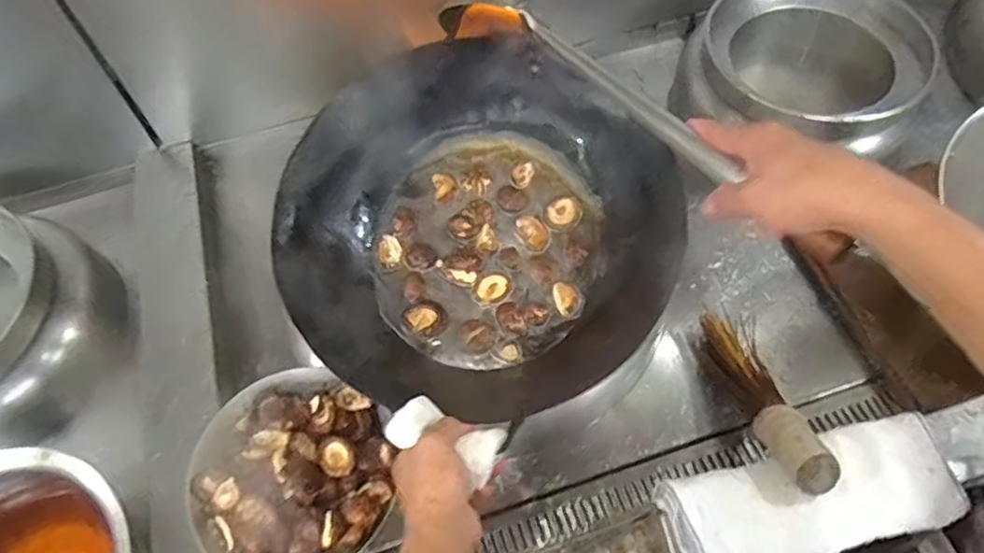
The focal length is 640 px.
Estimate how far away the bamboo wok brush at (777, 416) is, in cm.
76.9
